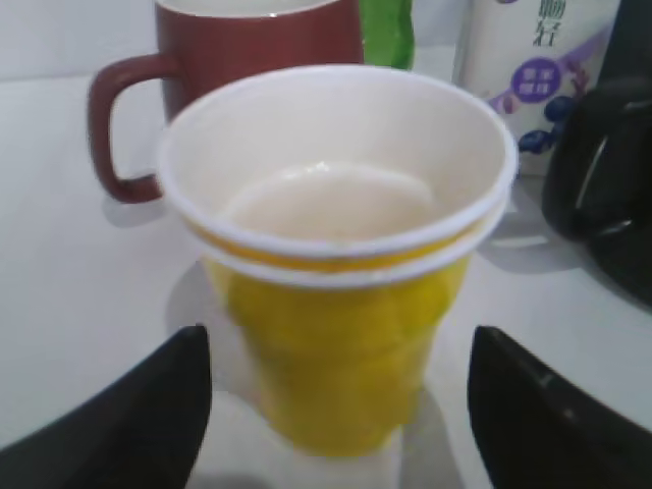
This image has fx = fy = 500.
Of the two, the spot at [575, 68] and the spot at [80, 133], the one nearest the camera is the spot at [575, 68].
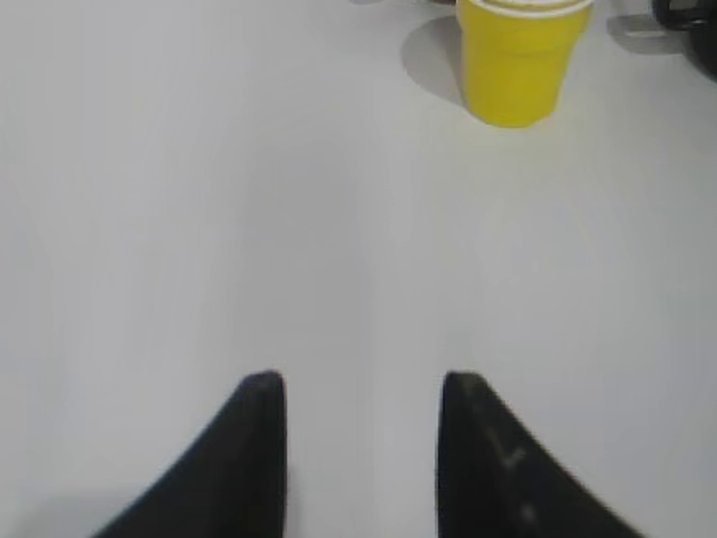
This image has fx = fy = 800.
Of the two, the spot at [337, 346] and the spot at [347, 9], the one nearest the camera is the spot at [337, 346].
